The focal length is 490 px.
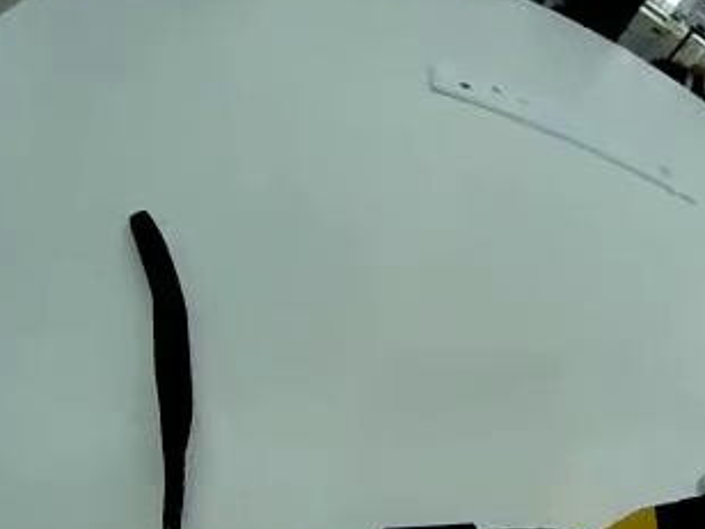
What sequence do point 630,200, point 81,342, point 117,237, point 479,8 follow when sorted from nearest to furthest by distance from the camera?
1. point 81,342
2. point 117,237
3. point 630,200
4. point 479,8

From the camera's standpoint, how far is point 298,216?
0.780 ft

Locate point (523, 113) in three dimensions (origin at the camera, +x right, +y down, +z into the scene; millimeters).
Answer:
(131, -129, 367)

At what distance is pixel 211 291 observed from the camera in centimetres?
20.1

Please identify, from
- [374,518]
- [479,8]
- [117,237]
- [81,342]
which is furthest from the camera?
[479,8]

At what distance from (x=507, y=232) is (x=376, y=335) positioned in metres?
0.110

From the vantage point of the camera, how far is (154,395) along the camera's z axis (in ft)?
0.549

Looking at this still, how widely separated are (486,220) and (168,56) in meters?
0.261

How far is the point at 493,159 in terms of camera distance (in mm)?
308

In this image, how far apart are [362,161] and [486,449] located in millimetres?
173

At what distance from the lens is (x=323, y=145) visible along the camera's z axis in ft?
0.913

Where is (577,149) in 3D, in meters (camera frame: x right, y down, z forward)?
(0.174, -0.100, 0.354)

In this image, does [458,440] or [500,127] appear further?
[500,127]

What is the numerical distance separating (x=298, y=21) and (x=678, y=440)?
0.426 m

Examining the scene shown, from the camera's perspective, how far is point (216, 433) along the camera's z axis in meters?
0.162

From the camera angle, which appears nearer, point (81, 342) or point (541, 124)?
point (81, 342)

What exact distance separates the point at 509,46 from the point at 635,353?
1.243 feet

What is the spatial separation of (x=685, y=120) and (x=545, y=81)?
0.885ft

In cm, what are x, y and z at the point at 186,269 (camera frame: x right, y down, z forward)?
(-7.3, -0.1, 20.6)

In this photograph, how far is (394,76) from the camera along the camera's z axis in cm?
35.4

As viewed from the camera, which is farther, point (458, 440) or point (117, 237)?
point (117, 237)

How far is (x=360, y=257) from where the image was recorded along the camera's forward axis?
228 millimetres

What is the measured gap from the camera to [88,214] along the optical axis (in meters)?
0.217
